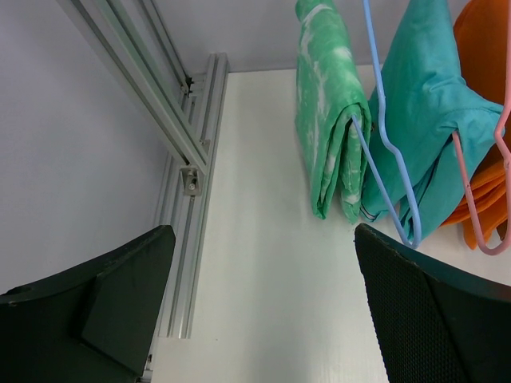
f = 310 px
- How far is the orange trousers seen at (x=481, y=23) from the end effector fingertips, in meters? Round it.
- 0.41 m
